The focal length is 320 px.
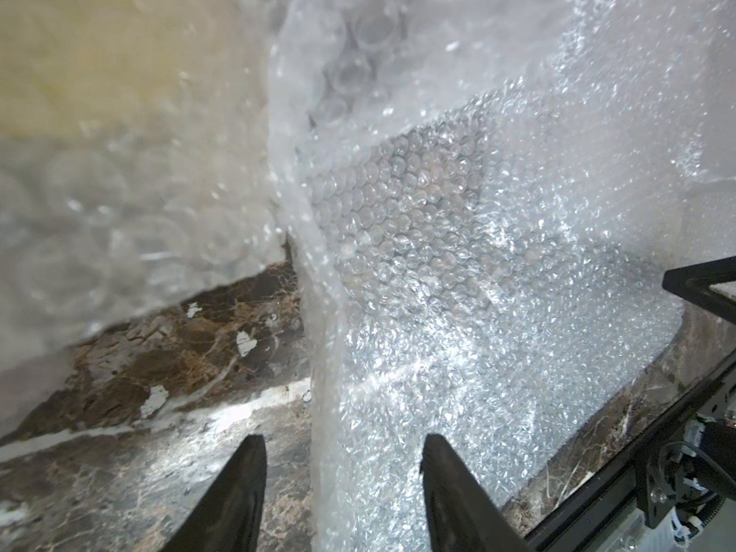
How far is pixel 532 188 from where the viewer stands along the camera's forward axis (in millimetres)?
220

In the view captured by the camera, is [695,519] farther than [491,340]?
Yes

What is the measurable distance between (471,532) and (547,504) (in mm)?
250

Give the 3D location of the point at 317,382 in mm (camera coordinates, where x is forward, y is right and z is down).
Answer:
(153, -25, 49)

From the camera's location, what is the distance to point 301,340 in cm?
14.8

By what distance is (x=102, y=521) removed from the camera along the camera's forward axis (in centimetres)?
11.1

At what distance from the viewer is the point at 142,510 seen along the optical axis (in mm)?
118

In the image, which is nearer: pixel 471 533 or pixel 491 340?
pixel 471 533

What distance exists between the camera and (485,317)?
208mm

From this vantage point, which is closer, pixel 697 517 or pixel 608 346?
pixel 608 346

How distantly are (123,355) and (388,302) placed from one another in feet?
0.39

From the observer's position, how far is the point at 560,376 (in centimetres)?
25.4

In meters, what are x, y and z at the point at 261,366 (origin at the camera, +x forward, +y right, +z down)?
(0.139, -0.048, 0.038)

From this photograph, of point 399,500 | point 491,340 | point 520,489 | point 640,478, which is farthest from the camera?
point 640,478

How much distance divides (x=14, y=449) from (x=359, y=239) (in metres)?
0.15

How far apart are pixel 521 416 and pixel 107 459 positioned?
0.782 feet

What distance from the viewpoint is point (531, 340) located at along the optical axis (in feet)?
0.76

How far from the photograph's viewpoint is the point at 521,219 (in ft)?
0.71

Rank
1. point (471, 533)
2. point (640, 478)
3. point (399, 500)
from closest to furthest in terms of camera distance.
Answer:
point (471, 533)
point (399, 500)
point (640, 478)

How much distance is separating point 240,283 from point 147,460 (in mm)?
73

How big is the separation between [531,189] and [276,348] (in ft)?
0.62

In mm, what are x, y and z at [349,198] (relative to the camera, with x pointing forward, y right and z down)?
(157, -10, -36)

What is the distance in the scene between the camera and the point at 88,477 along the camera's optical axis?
0.11 metres
